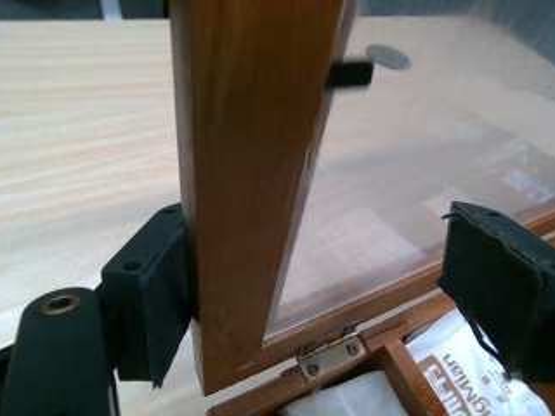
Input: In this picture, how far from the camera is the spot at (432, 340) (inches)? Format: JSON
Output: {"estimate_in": 5.8}
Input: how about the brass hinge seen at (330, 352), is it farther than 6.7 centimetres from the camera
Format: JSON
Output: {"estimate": true}
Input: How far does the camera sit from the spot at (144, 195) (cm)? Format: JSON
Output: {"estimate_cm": 21.6}
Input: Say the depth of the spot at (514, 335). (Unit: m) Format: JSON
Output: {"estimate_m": 0.069}
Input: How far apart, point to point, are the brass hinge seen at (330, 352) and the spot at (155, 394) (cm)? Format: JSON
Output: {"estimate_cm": 7.7}
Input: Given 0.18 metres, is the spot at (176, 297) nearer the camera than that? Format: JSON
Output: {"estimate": true}
